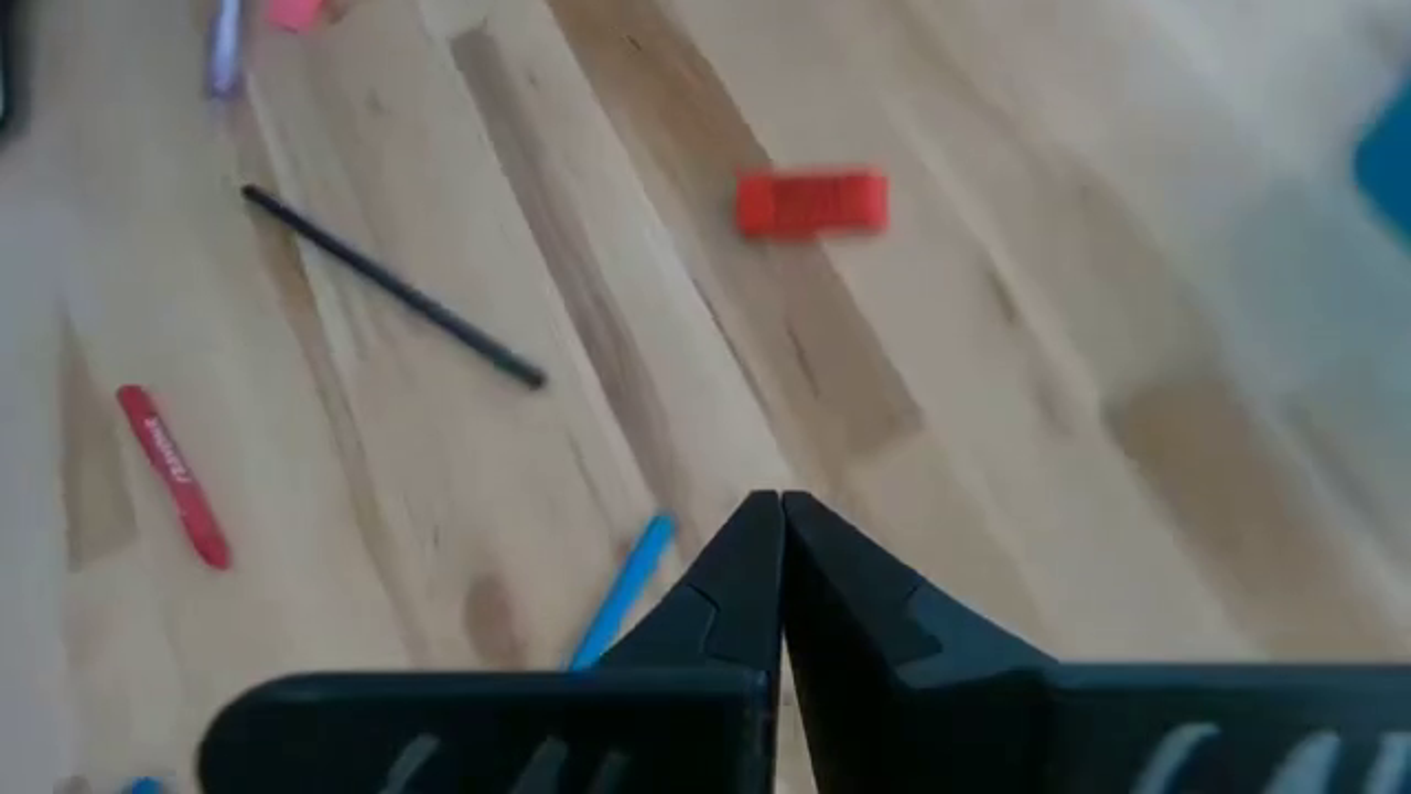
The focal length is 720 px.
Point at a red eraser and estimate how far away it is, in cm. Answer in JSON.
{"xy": [805, 201], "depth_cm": 23.6}
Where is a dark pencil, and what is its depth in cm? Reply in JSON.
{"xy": [501, 356], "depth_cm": 24.6}
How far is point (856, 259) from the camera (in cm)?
23.3
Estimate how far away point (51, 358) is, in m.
0.285
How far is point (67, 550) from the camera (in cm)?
26.4
